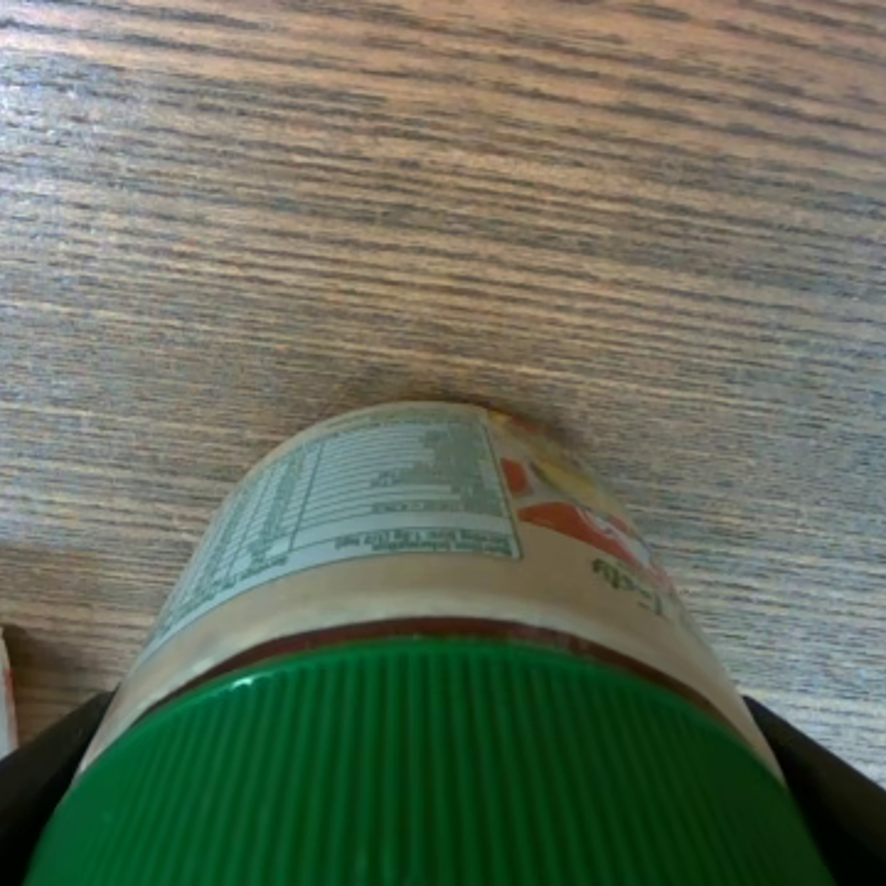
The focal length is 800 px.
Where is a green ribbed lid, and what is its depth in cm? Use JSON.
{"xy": [402, 761], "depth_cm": 5.2}
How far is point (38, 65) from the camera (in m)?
0.10
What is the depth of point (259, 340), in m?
0.11
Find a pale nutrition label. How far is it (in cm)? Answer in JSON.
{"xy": [387, 488], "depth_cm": 8.4}
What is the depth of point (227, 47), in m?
0.10
